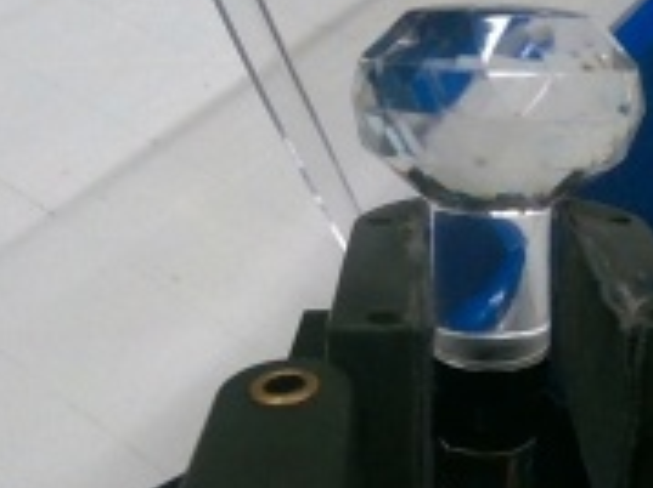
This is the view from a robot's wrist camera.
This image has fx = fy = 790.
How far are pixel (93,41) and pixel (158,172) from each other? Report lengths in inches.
2.3 inches
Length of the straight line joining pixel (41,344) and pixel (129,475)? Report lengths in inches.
1.4 inches
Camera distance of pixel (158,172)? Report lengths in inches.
7.6 inches
